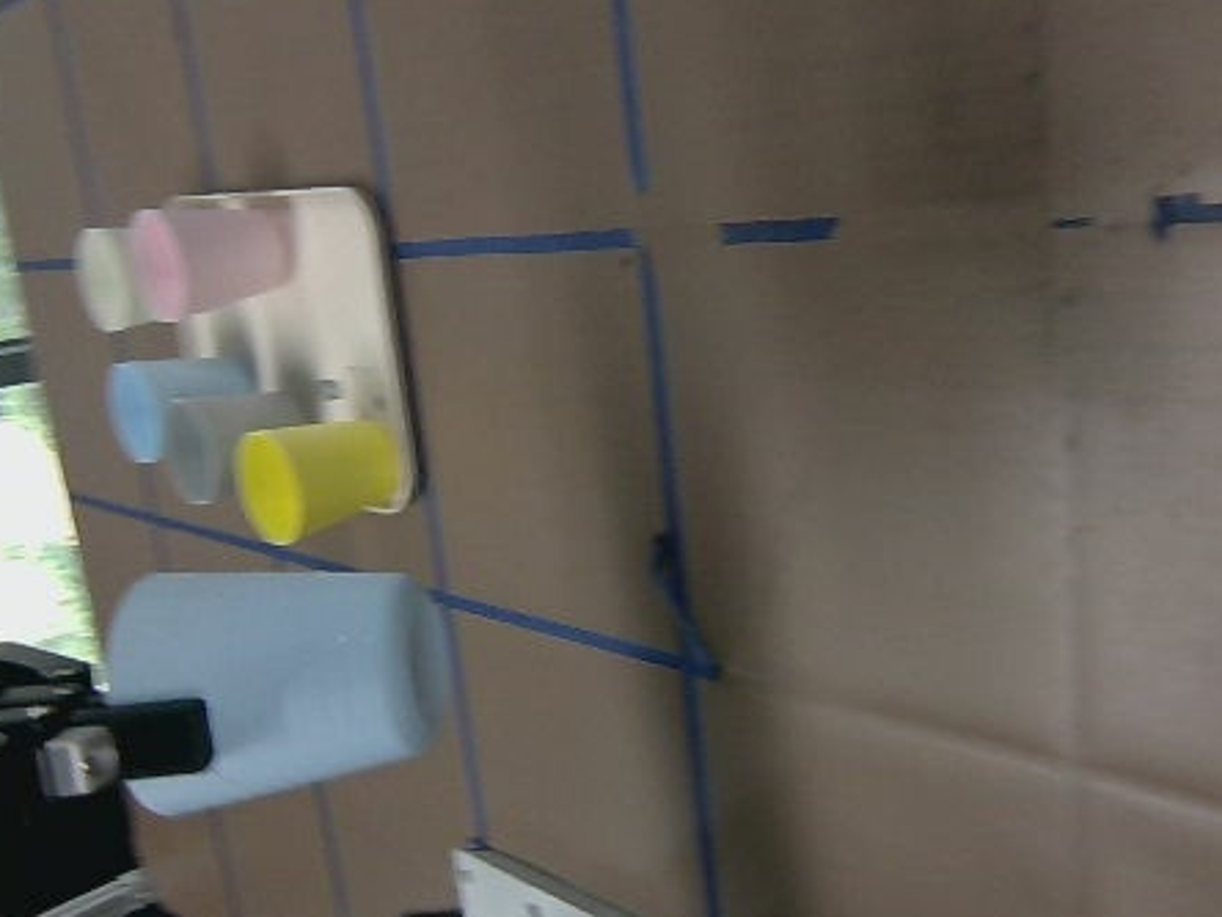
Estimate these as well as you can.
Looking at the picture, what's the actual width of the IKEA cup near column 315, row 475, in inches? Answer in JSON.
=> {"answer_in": 2.6}
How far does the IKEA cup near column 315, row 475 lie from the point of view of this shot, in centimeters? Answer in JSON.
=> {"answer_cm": 81.1}
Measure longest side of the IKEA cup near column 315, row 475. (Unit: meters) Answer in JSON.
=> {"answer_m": 0.105}
